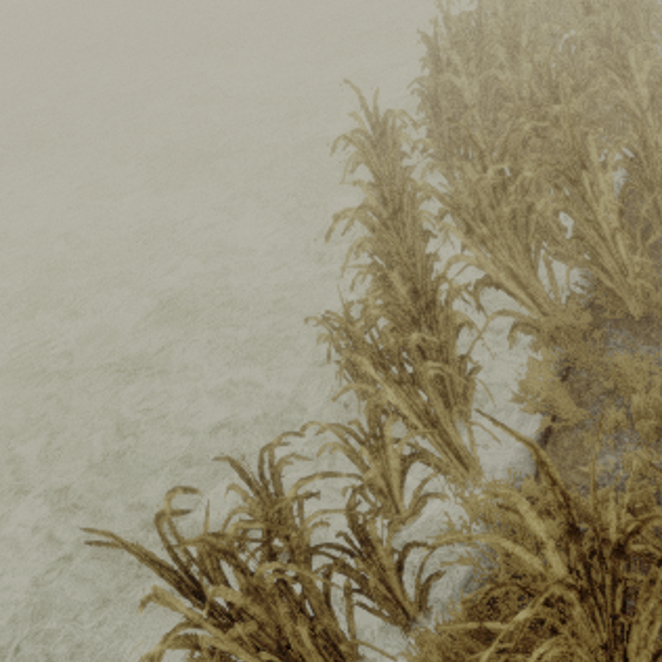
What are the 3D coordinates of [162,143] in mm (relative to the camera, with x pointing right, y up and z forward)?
(-3216, 3639, 12902)

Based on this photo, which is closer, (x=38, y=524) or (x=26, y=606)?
(x=26, y=606)

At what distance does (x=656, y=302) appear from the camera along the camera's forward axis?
5.02 meters

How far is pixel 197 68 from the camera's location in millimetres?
16604

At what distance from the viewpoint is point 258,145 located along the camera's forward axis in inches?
448

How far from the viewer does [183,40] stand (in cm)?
1955

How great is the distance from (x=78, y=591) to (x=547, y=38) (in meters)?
9.00

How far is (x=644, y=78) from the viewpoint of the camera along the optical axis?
6.11 metres

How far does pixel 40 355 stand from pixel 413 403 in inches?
217

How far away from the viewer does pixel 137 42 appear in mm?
21112

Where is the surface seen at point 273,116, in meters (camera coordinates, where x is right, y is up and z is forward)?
(-1.05, 4.01, 12.31)

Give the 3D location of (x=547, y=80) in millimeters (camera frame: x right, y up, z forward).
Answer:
(1980, 2287, 5891)

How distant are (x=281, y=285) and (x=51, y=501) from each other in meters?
3.20

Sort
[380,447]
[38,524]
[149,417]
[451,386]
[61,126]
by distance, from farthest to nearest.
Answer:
1. [61,126]
2. [149,417]
3. [38,524]
4. [451,386]
5. [380,447]

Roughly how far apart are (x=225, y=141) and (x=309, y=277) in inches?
213

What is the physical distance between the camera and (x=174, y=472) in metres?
5.94

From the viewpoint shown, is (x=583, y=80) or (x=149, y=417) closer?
(x=149, y=417)

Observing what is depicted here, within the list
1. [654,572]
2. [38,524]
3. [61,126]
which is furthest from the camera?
[61,126]

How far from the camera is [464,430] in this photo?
5121mm

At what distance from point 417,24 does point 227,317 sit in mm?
9878

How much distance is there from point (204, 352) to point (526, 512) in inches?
210

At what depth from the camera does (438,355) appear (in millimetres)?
4653

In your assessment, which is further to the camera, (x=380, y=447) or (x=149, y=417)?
(x=149, y=417)
